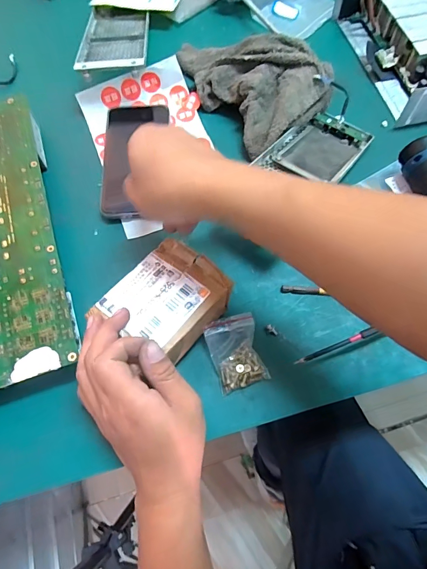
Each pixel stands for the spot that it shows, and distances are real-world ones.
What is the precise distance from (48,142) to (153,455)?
0.400 meters

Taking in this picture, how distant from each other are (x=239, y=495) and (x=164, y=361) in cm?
84.5

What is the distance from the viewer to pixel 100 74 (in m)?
0.474

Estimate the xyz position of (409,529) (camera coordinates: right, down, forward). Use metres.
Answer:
(0.230, 0.288, 0.443)

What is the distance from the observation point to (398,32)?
1.685ft

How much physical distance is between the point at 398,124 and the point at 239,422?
41.2 centimetres

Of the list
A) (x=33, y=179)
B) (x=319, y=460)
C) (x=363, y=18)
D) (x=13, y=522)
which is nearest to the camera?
(x=33, y=179)

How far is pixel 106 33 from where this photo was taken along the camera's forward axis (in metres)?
0.534

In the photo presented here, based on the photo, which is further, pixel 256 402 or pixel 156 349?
pixel 256 402

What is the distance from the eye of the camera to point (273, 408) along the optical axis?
0.343 metres

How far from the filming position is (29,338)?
32.9cm

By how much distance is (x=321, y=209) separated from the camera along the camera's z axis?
21.1 centimetres

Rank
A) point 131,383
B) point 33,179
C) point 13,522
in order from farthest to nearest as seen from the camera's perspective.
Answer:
point 13,522
point 33,179
point 131,383

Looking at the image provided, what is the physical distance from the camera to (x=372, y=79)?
52.0 centimetres

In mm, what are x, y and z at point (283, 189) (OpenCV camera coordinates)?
(41, -55, 220)

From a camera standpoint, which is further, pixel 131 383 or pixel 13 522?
pixel 13 522

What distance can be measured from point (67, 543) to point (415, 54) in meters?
1.115

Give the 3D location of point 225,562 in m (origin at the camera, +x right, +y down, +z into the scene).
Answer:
(0.028, 0.683, 0.930)

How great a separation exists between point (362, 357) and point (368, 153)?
260mm

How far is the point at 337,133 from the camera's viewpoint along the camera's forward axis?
1.530 ft

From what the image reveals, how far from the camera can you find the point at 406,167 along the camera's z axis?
0.414m

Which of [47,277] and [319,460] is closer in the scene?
[47,277]

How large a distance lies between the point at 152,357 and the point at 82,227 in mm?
202
